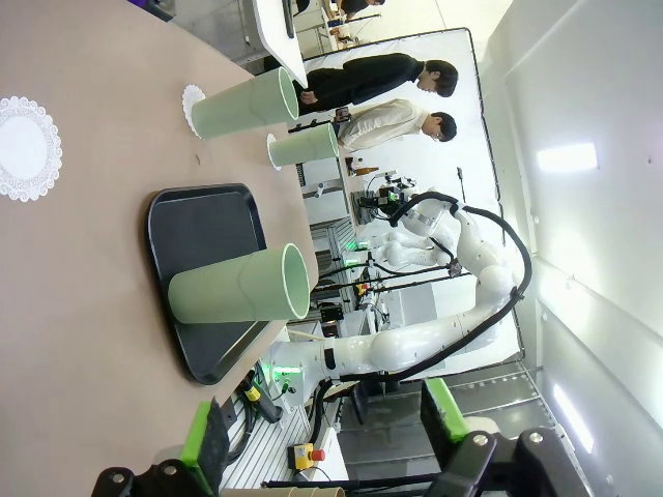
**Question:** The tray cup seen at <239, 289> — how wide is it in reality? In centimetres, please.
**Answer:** 7.2 cm

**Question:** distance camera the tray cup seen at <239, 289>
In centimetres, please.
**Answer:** 39.3 cm

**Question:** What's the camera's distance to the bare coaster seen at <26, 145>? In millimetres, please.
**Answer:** 237 mm

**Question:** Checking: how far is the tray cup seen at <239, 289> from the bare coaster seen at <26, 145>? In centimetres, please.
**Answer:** 25.9 cm

